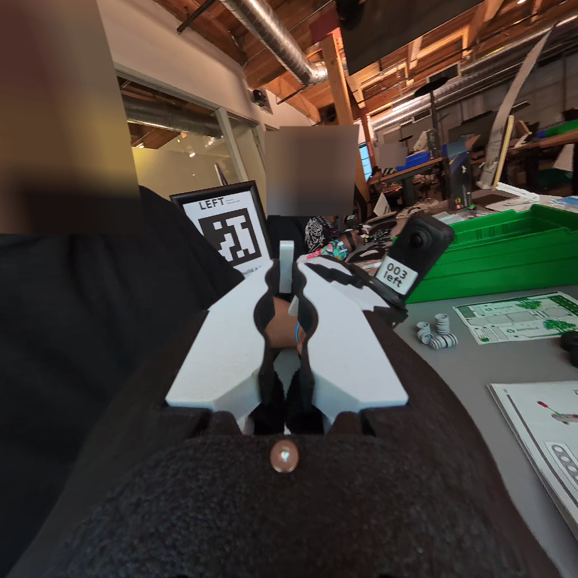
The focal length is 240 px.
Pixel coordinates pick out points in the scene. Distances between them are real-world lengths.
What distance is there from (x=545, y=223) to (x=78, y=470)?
2.309 ft

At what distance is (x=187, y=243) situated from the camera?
388 mm

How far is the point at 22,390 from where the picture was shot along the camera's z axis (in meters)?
0.202

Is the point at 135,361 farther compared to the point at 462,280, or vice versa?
the point at 462,280

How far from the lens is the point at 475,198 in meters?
1.353

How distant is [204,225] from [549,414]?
0.697 meters

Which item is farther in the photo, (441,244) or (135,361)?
(135,361)

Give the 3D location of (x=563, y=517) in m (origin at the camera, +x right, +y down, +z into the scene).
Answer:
(0.187, 0.156, 0.165)

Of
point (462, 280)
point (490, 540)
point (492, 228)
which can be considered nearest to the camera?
point (490, 540)

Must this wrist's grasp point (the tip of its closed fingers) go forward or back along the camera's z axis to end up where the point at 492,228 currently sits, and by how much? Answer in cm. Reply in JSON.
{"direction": "forward", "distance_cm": 39.4}

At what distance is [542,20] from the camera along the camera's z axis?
4501 millimetres

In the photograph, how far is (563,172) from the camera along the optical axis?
10.932 feet

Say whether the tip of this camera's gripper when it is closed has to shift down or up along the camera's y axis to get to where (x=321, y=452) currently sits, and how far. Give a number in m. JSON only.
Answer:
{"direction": "down", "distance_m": 0.049}

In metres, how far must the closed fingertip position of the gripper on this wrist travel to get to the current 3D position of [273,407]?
0.238

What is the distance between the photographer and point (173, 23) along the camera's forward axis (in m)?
2.404

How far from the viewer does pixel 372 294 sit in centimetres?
22.1

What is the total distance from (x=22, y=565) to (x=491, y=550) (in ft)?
0.250

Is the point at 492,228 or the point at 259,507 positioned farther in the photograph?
the point at 492,228

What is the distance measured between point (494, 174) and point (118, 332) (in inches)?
47.59

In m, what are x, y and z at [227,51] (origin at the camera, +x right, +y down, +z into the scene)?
(-0.800, -3.087, 3.150)

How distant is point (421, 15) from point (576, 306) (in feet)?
13.908

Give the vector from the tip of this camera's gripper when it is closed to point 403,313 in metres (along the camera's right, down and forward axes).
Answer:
(0.108, 0.038, 0.074)

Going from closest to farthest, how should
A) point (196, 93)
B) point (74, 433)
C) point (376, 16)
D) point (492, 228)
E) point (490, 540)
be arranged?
point (490, 540) < point (74, 433) < point (492, 228) < point (196, 93) < point (376, 16)

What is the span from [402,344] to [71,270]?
320mm

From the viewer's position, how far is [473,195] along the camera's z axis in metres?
1.453

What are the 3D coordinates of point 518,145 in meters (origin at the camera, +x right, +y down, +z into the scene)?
(3.294, -2.063, 3.480)

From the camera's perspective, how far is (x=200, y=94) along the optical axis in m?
2.586
